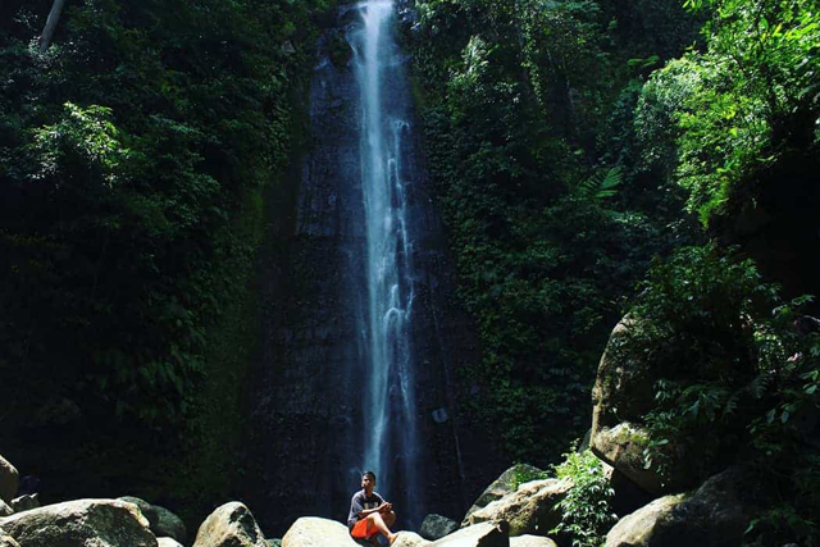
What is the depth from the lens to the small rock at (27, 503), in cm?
672.1
